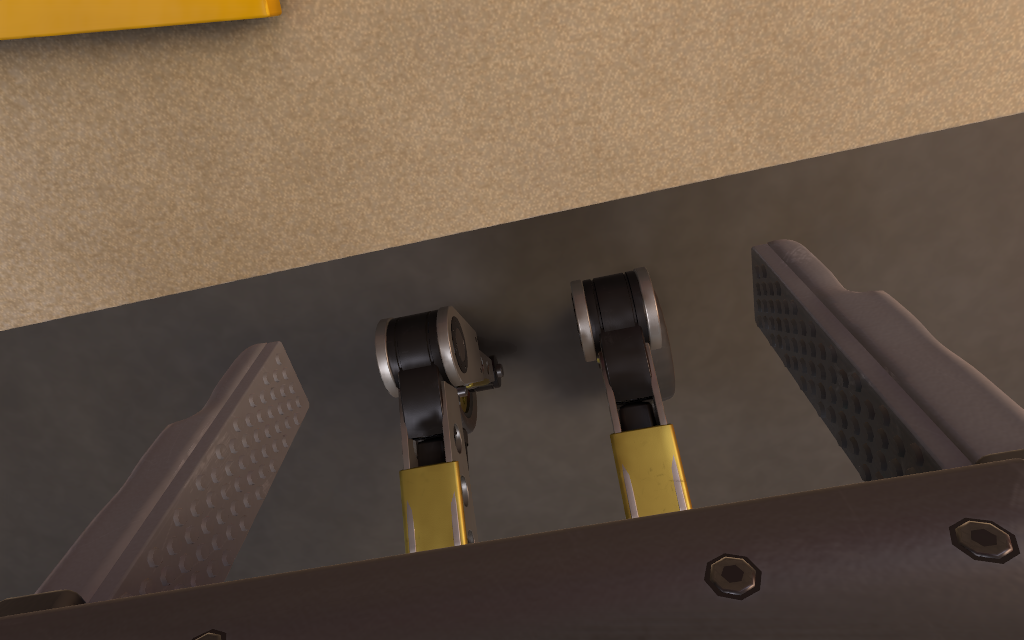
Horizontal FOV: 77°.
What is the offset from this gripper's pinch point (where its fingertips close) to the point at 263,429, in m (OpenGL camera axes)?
(-0.055, -0.021, 0.014)

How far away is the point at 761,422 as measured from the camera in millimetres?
1342

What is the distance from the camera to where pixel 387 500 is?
145.5 centimetres

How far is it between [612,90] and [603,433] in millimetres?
1069

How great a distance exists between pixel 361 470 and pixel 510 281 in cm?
56.7

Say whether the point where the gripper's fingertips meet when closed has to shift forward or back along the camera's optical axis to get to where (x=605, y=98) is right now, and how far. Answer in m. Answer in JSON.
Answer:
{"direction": "forward", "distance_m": 0.216}

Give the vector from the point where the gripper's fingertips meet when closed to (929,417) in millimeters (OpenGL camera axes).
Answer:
(55, -10, 68)

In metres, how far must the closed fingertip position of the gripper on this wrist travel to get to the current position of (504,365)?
1.132

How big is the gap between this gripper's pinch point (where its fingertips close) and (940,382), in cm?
8.7

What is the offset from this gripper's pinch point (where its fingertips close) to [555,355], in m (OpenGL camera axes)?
(0.086, -0.068, -1.116)

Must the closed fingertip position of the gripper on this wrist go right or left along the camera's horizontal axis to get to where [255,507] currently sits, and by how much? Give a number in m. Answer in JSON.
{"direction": "left", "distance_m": 0.053}

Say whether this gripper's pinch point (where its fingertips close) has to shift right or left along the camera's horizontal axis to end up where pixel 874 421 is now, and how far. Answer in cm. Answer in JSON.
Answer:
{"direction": "right", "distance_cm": 5.3}

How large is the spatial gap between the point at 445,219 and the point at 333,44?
0.117 metres

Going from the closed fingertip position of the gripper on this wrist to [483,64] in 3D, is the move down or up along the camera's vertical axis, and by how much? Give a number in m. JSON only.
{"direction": "up", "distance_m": 0.147}

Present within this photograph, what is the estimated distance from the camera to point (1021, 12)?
1.134ft

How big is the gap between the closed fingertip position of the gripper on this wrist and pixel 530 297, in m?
1.058

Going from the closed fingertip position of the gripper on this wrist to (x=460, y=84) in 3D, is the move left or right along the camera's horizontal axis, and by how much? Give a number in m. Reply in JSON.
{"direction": "left", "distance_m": 0.030}

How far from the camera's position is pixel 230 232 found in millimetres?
409

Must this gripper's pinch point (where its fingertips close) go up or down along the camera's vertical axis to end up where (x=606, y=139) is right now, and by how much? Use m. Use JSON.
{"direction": "up", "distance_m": 0.110}

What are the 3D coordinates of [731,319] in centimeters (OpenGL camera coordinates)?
(42.1, 0.1, -122.7)
